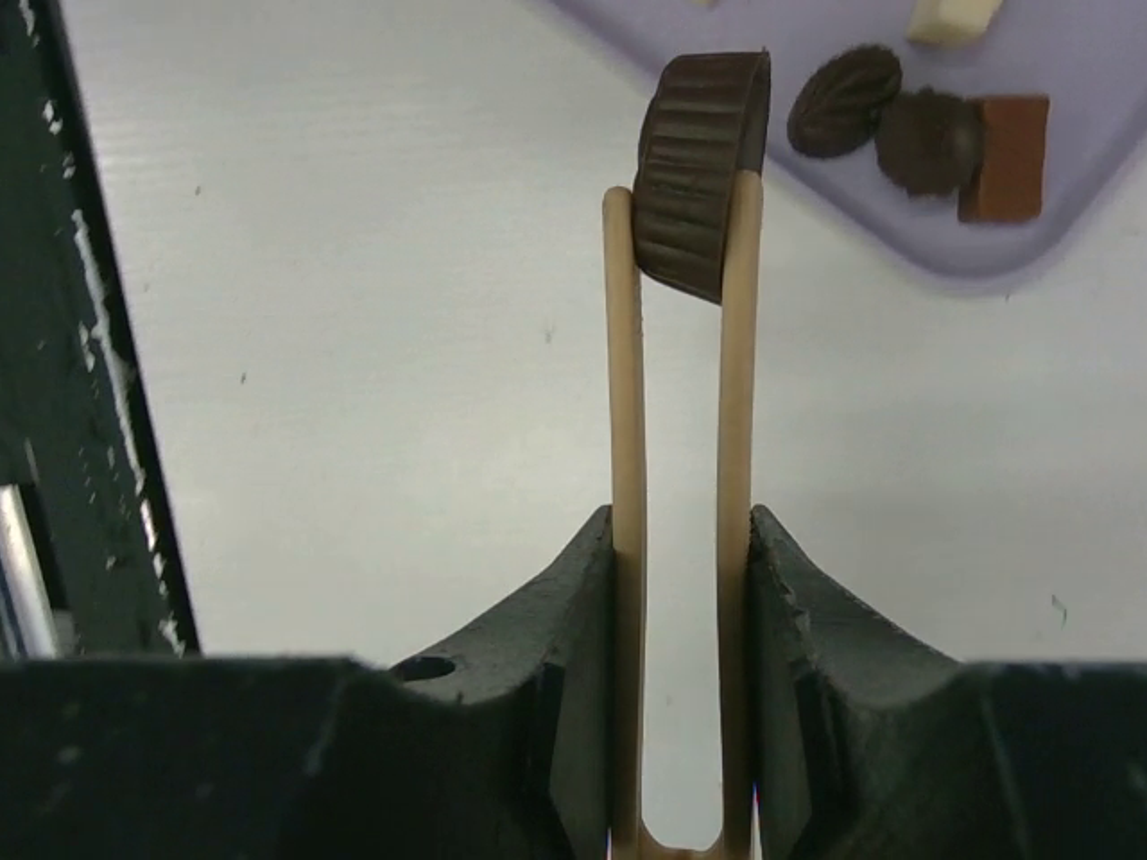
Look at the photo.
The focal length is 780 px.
**Question:** To push the lavender tray at 1110,54 off the nearer of the photo's left and right edges, which side of it do I poke, right or left?
**Answer:** left

**Question:** Would cropping away the right half of this picture keep the chocolate at 850,88 in view?
**Answer:** no

**Question:** To blur out the chocolate at 850,88 for privacy, which half of the image should I blur, right or left?
**Answer:** right

